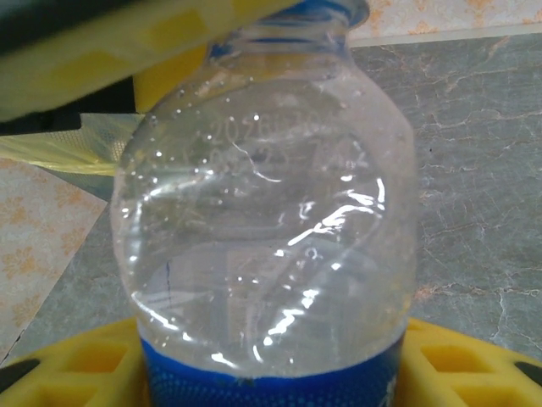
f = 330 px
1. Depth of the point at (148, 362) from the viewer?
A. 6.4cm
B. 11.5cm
A
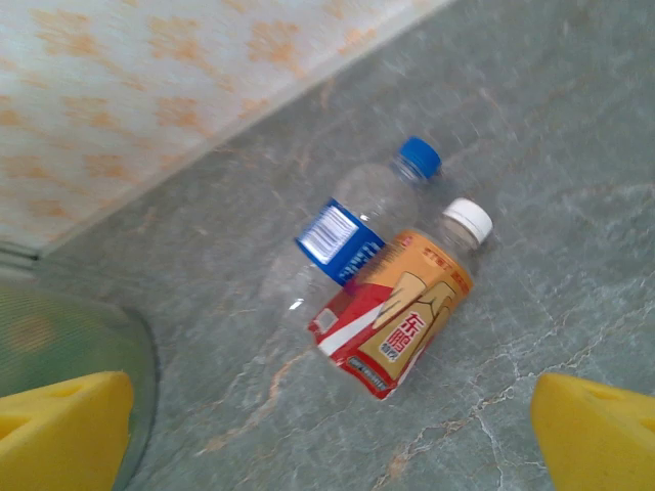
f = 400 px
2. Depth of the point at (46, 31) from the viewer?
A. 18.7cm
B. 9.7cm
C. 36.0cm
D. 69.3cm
C
